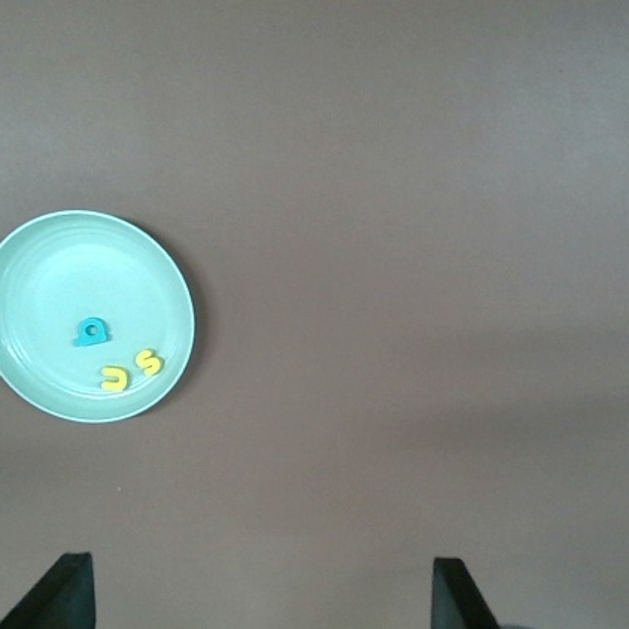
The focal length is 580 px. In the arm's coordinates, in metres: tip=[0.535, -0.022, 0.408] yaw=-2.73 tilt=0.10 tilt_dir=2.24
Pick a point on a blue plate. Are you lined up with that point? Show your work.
Blue plate: pixel (82, 294)
Spot straight below the gripper: (279, 331)
Offset right in the picture: about -0.186 m
Offset up in the picture: about 0.040 m
Picture right, in the arm's axes = (cos(yaw), sin(yaw)) = (cos(-2.73), sin(-2.73)) = (-0.916, -0.400)
Picture up, in the arm's axes = (-sin(yaw), cos(yaw)) = (0.400, -0.916)
Move = offset right * picture right + offset up * picture up = -0.186 * (-0.916, -0.400) + 0.040 * (0.400, -0.916) = (0.186, 0.038) m
Goal = tip + move = (0.535, -0.022) + (0.186, 0.038) = (0.721, 0.016) m
Length of the move = sqrt(0.186^2 + 0.038^2) = 0.190 m
Lined up (within 0.02 m)? 0.190 >= 0.02, so no
